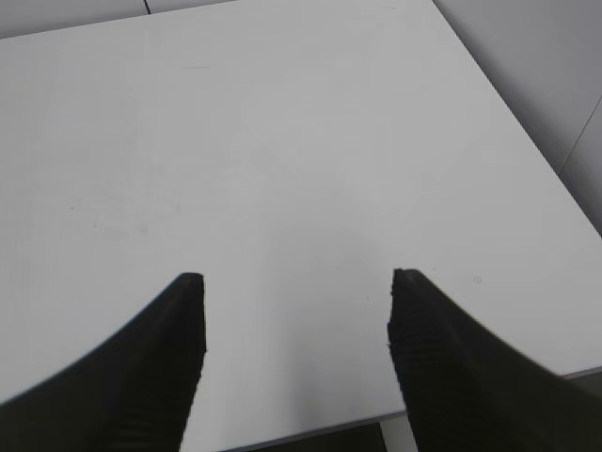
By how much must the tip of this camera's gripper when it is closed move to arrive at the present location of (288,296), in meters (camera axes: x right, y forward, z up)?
(-0.011, 0.262, -0.047)

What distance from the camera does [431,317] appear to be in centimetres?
9.2

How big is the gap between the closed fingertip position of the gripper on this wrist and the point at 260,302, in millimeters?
268

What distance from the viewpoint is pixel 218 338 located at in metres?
0.365

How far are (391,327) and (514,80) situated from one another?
48.7 centimetres

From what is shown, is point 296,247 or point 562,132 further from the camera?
point 562,132

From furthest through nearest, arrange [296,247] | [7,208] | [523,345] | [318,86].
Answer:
[318,86], [7,208], [296,247], [523,345]

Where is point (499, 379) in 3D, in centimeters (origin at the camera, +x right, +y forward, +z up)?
(3.1, 7.3, -2.7)

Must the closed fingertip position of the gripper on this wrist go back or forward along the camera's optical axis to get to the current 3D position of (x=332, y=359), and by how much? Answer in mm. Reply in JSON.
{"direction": "forward", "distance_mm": 228}

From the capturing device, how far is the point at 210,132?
507 millimetres

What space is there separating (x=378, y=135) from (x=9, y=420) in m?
0.455

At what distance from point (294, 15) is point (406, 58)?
175mm

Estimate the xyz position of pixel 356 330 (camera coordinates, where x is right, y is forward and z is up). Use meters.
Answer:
(0.041, 0.361, -0.096)

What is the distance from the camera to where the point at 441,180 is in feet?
1.465

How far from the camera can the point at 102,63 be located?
0.595 m

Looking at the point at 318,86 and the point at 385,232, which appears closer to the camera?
the point at 385,232

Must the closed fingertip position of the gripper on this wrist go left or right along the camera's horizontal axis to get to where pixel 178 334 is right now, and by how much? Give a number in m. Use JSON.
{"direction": "left", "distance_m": 0.025}

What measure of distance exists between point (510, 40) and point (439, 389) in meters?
0.521

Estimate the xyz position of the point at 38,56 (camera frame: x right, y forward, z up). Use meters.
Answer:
(-0.349, 0.612, 0.200)

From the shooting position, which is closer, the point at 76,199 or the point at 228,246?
the point at 228,246

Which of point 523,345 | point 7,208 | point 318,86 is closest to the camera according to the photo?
point 523,345

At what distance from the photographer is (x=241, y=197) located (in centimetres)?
45.0

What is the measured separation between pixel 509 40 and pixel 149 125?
0.412 meters

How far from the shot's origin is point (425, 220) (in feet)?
1.376

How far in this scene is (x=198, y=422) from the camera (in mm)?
329

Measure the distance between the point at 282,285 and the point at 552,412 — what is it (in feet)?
1.090

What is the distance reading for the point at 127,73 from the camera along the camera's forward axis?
57.8 cm
